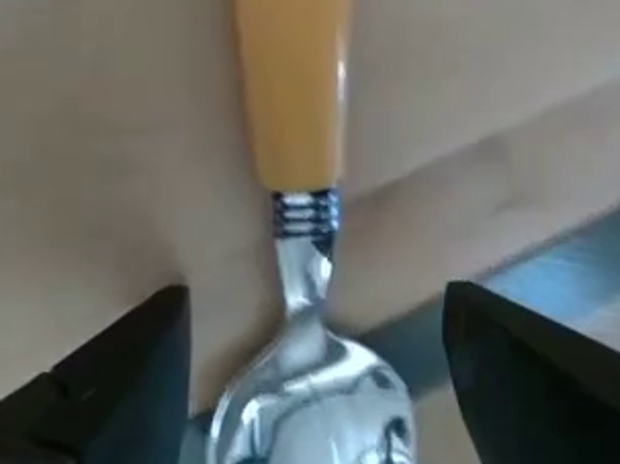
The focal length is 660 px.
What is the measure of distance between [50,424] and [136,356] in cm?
1.7

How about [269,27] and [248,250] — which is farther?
[248,250]

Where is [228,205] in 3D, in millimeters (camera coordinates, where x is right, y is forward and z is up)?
(-13, 102, 4)

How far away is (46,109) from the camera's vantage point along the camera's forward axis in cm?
8.3

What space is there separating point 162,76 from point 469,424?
67 mm

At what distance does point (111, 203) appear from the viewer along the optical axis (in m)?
0.10

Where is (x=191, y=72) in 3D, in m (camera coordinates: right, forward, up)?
(-0.016, 0.087, 0.022)

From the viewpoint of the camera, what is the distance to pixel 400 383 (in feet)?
0.42

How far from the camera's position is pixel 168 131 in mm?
91

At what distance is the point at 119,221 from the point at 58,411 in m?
0.04

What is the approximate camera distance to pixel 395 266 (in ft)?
0.40

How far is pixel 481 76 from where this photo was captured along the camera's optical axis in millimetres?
104

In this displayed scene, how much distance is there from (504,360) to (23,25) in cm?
7.4

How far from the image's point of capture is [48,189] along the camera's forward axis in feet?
0.29

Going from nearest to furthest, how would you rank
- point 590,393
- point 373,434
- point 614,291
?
point 590,393 < point 373,434 < point 614,291

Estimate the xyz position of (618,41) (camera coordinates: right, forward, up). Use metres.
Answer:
(0.049, 0.109, 0.031)

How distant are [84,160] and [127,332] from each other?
0.080ft

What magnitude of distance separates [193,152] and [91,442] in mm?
46

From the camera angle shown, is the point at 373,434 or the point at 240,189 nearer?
the point at 240,189

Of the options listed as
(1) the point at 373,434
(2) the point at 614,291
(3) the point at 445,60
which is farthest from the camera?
(2) the point at 614,291

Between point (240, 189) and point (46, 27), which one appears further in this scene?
point (240, 189)

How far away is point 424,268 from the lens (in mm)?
124

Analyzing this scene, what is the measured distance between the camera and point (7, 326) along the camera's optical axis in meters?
0.10
